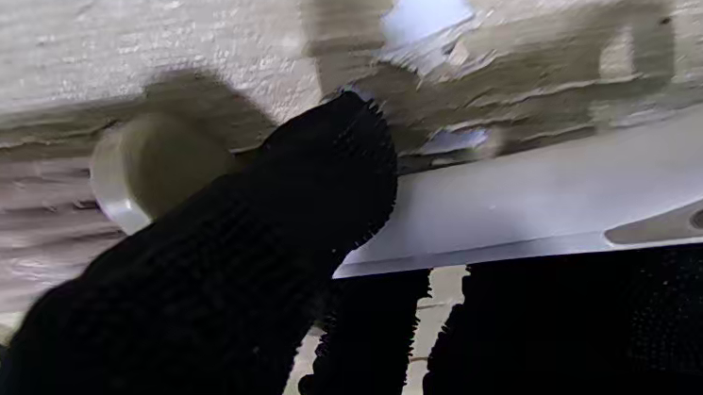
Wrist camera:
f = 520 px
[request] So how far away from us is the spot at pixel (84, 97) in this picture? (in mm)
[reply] 97mm
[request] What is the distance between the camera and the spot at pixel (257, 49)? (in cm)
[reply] 8.5cm
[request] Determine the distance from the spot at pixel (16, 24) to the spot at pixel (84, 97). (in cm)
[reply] 1.6cm
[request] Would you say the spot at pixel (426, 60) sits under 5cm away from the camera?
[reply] no
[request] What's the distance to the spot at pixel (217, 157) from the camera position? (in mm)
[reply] 102mm
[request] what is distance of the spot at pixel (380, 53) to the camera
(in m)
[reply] 0.084m
